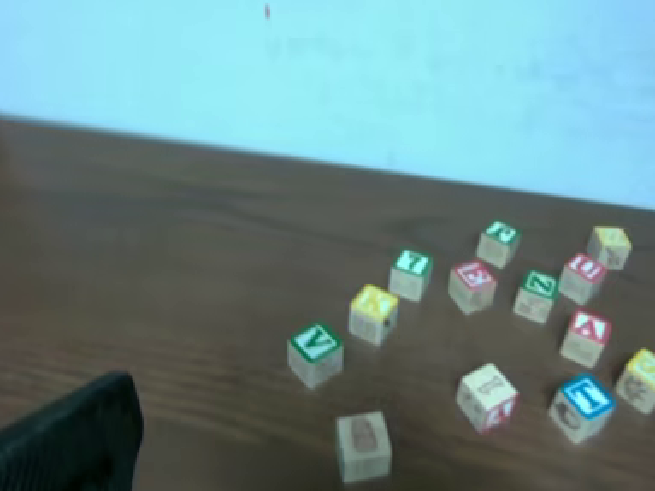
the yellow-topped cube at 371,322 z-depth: 43.7 centimetres
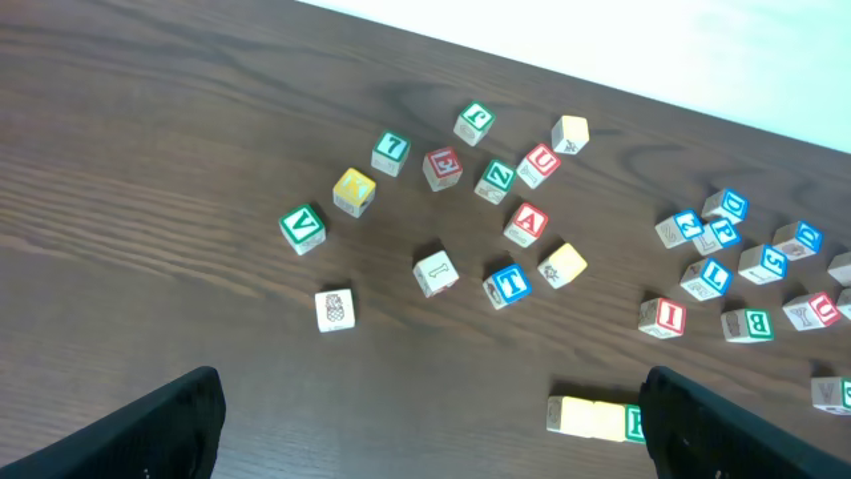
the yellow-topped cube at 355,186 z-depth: 41.0 centimetres
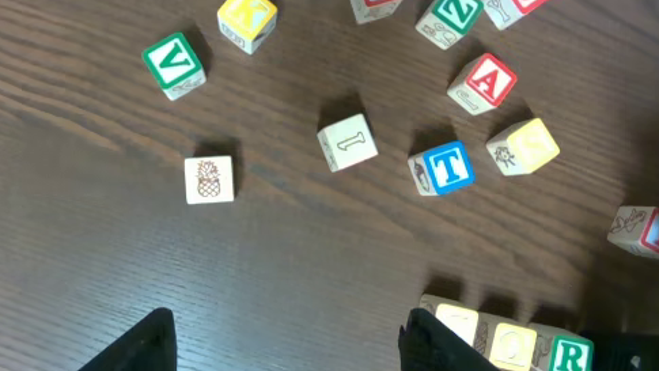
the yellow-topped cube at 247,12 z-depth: 29.6 centimetres
